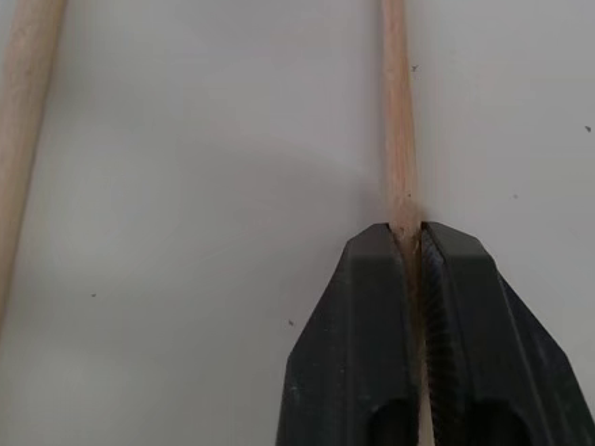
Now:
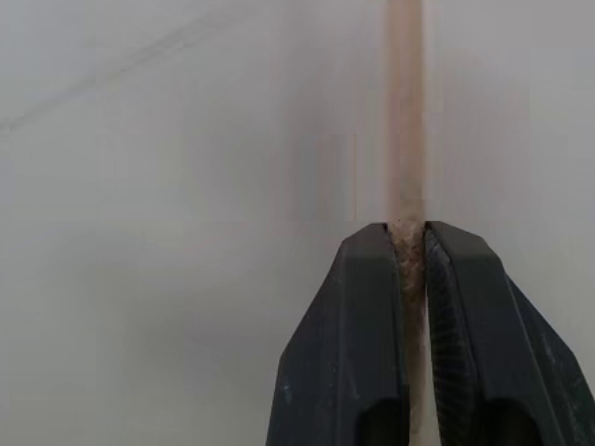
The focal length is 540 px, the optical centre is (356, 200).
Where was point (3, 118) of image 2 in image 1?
out of view
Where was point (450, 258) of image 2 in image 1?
on the gripper
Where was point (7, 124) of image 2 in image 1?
out of view
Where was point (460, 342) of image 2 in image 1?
on the gripper
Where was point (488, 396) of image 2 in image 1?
on the gripper
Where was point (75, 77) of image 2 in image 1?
out of view
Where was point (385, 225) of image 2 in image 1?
on the gripper
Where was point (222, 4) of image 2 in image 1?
out of view
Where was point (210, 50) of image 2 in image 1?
out of view
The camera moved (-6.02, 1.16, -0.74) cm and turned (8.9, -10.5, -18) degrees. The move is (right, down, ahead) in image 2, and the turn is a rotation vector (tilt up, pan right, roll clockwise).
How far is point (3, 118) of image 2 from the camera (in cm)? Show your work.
In image 1: out of view, so can't triangulate
Depth by eye ≈ 13.5 cm
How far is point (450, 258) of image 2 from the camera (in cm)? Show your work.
In image 1: it moves with the camera, so can't triangulate
Depth by eye ≈ 7.6 cm
